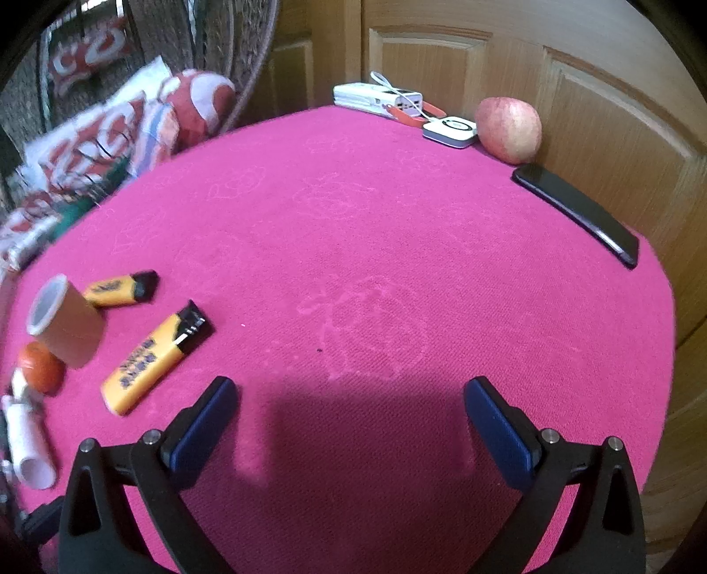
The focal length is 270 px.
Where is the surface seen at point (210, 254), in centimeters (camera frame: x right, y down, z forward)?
(-9.8, -3.1, 17.2)

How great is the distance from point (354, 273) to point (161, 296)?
0.423 ft

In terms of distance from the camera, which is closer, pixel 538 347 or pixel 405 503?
pixel 405 503

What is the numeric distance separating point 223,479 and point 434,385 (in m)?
0.104

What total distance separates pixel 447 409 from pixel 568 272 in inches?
5.56

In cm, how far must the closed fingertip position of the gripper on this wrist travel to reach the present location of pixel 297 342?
3.1

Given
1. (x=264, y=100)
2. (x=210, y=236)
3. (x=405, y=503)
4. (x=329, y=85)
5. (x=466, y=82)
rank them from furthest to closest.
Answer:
(x=264, y=100) → (x=329, y=85) → (x=466, y=82) → (x=210, y=236) → (x=405, y=503)

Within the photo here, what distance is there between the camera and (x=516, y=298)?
140 mm

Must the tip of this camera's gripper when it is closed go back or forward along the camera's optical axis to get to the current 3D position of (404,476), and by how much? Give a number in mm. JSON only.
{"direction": "back", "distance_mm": 38}

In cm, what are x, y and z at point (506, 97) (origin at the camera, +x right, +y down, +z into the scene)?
(17.3, -22.3, 20.2)

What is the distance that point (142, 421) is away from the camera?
0.332 ft

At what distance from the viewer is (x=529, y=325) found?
12.9 cm

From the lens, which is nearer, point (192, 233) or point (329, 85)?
point (192, 233)

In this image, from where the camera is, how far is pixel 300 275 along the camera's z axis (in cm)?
15.6

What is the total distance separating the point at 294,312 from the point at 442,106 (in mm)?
400

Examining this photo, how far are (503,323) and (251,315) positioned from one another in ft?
0.450

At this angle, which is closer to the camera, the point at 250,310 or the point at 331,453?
the point at 331,453

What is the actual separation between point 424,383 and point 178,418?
0.101m

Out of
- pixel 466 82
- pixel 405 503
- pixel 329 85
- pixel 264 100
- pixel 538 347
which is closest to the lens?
pixel 405 503

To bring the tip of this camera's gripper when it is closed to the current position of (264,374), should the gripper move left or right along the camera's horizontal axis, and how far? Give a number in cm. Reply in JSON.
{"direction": "left", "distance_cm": 4.1}

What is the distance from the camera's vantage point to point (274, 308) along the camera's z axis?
5.62 inches

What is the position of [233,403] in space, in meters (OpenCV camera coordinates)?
(-0.050, 0.045, 0.103)

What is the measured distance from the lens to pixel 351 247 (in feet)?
0.551

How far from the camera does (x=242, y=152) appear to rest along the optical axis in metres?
0.282

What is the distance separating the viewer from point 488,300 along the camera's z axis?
14.1 cm

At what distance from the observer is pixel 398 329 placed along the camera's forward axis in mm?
133

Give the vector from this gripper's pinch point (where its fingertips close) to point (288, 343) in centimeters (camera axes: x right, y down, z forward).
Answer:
(-3.1, -1.5, 0.1)
